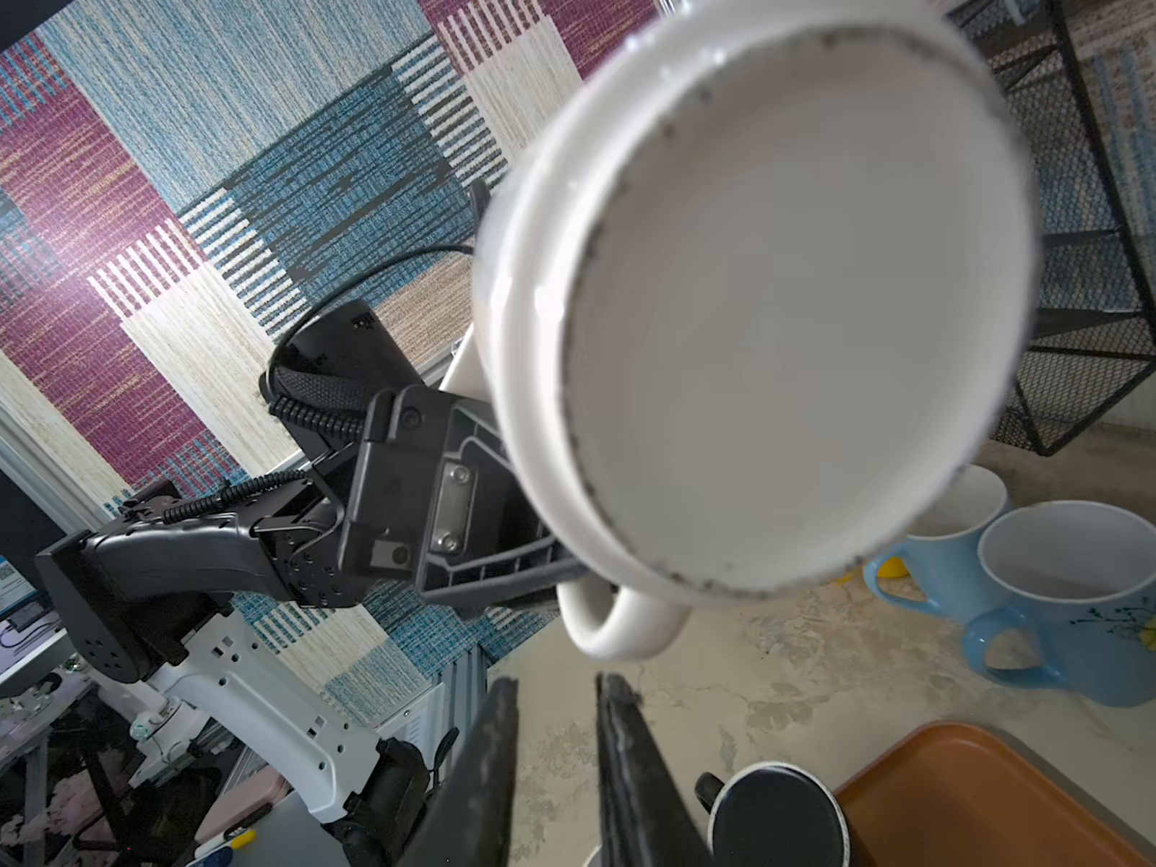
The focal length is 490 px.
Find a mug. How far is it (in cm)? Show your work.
Location: (1079, 558)
Opposite edges: (1064, 687), (1096, 503)
Size in pixels = √((1096 - 1064)² + (687 - 503)²) = 187 px
Physical size ≈ 11.4 cm
Depth = focal length × physical size / size in pixels = 490 × 11.4 / 187 = 29.9 cm
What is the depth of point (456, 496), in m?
0.162
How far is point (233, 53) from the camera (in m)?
0.592
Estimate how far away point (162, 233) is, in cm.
62.0
